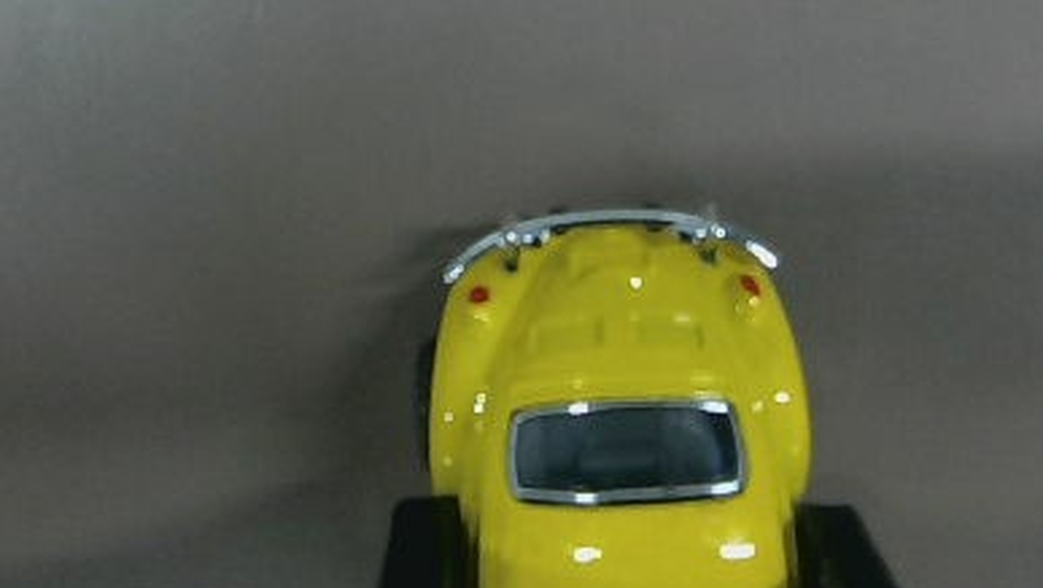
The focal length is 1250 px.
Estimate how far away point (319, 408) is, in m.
0.171
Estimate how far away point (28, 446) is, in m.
0.172
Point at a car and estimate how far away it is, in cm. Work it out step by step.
Pixel: (615, 384)
Edges: (435, 490), (804, 490)
Span in the image = 804 - 435 = 369 px
Real span ≈ 4.2 cm
Distance = focal length × real span / span in the image = 1250 × 4.2 / 369 = 14.2 cm
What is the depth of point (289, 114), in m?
0.167
